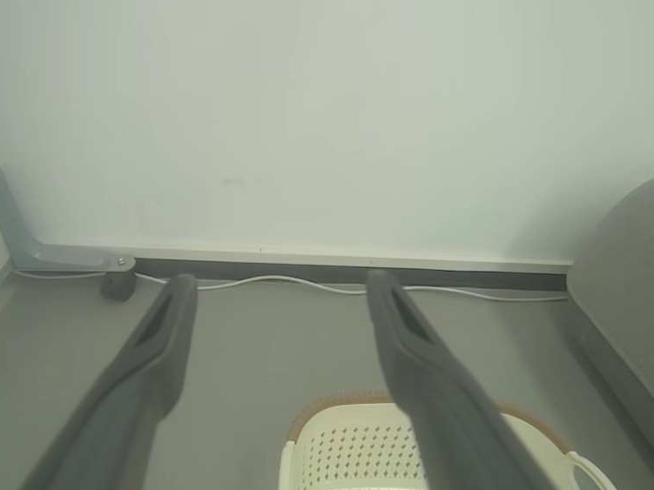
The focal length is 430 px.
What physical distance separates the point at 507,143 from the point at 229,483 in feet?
2.13

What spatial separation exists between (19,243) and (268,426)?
1.707ft

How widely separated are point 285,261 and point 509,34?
503 millimetres

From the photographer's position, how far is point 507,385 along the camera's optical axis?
0.70m

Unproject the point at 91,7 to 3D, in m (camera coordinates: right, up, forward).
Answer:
(-0.309, 0.316, 0.535)

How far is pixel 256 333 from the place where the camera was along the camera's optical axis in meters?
0.72

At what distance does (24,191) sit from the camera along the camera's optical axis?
0.68m

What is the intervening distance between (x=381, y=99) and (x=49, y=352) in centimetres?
65.1

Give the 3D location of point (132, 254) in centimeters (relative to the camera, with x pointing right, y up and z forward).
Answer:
(-35.7, -1.7, 76.2)

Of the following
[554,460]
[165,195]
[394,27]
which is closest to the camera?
[554,460]

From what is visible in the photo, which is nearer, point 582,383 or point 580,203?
point 582,383

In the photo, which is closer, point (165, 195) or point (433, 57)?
point (433, 57)

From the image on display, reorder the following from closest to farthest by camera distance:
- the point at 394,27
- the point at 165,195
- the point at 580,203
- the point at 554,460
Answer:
1. the point at 554,460
2. the point at 394,27
3. the point at 165,195
4. the point at 580,203

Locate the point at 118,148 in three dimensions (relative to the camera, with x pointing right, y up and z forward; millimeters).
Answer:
(-330, 155, 655)

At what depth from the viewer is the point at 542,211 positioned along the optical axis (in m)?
0.81

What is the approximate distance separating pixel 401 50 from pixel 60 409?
0.70 m

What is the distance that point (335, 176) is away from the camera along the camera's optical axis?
722mm

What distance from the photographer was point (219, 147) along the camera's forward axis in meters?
0.67

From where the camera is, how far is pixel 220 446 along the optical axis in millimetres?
548

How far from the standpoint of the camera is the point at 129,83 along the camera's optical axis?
59.9cm

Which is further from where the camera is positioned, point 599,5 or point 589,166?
point 589,166

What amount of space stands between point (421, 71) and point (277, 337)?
0.47 meters

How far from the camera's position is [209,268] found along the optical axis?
804 mm
